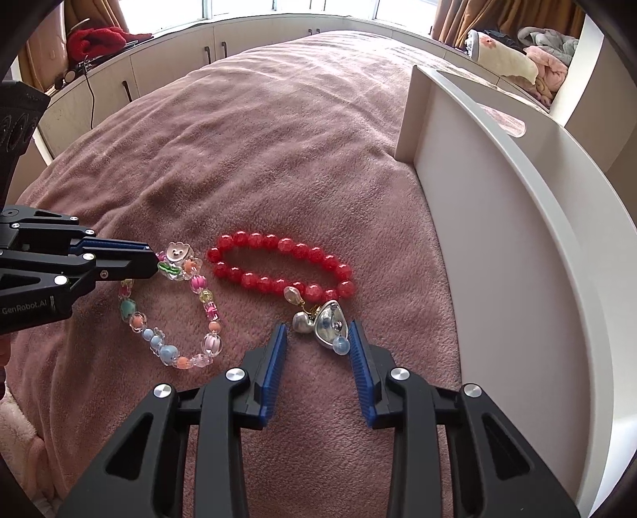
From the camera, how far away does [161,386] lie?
63mm

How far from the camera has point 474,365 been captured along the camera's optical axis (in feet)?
0.34

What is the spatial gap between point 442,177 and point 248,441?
19.6 centimetres

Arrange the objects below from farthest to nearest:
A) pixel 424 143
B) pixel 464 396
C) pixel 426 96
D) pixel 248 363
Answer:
1. pixel 424 143
2. pixel 426 96
3. pixel 248 363
4. pixel 464 396

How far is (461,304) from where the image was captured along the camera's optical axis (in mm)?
125

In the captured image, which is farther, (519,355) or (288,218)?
(288,218)

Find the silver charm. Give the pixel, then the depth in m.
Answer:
[329,325], 0.120 m

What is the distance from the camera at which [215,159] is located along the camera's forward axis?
175 millimetres

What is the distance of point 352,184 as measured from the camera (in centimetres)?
17.2

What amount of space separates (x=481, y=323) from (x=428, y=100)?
6.50 inches

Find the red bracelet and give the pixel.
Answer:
[281,265]

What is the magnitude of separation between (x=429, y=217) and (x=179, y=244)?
17.8 centimetres

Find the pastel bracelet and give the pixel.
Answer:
(171, 303)

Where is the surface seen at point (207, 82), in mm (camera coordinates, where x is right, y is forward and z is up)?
(-155, 247, 256)

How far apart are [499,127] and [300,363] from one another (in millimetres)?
151

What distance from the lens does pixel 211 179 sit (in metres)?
0.17

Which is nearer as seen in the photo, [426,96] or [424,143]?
[426,96]

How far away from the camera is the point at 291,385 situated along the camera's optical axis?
10.9 cm

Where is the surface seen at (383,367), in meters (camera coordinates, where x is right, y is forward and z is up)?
(0.024, 0.084, -0.038)

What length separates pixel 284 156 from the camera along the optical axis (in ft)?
0.59

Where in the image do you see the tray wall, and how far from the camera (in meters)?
[498,239], 0.088 meters
